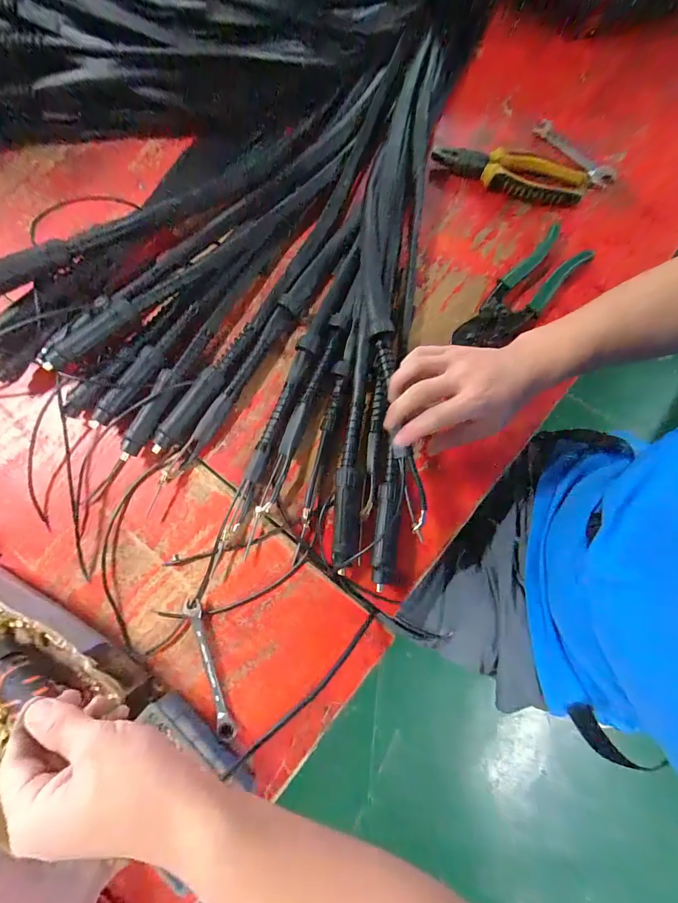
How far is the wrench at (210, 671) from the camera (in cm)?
43.3
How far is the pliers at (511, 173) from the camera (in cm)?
51.4
